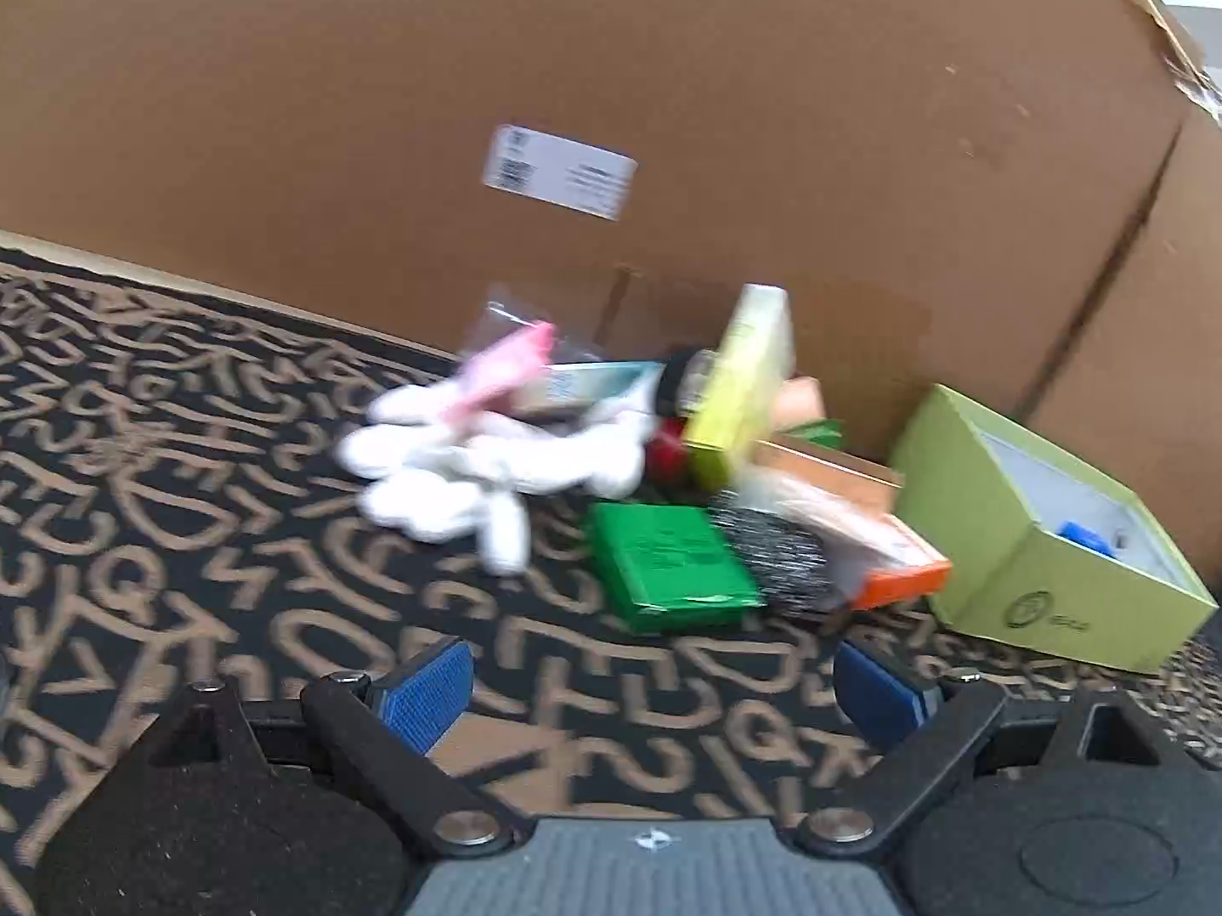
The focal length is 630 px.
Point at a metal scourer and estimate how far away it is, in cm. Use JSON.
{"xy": [776, 556], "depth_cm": 28.8}
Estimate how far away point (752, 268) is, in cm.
37.0
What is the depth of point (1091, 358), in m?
0.402
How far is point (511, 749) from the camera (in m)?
0.190
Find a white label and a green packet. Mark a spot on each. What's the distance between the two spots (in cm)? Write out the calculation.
White label: pixel (561, 172), depth ~ 32.7 cm
Green packet: pixel (674, 565), depth ~ 27.0 cm
Difference in the image plane ~ 22.3 cm
Depth difference = 32.7 - 27.0 = 5.7 cm
Straight-line distance = sqrt(difference in the image plane**2 + depth difference**2) = sqrt(22.3**2 + 5.7**2) = 23.0 cm
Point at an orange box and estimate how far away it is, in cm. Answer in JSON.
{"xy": [891, 561], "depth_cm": 29.0}
